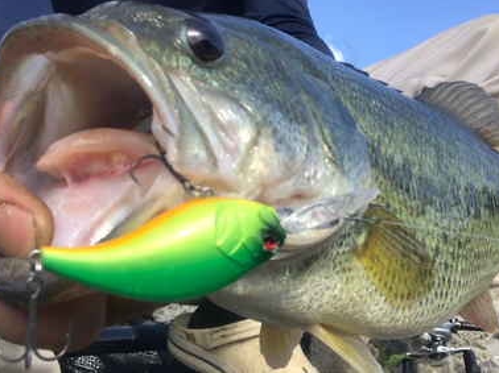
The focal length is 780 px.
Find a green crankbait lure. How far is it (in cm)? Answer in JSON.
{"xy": [176, 251], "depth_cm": 20.4}
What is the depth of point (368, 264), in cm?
27.8
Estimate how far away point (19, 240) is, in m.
0.213
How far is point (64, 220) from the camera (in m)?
0.223
